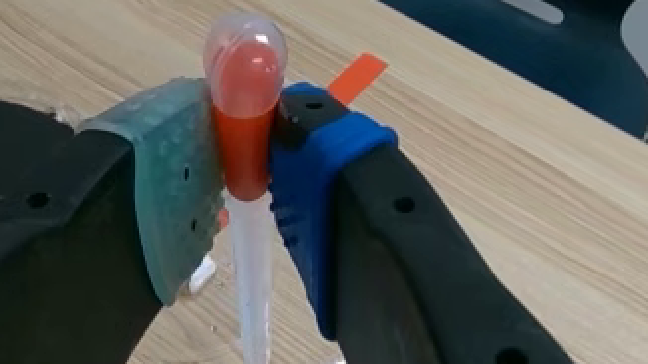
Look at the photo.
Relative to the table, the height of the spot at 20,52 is 0.0 cm.
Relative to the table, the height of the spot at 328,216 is 27.1 cm.
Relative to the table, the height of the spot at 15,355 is 27.4 cm.
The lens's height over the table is 34.3 cm.
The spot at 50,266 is 27.6 cm above the table.
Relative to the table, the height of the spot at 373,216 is 28.3 cm.
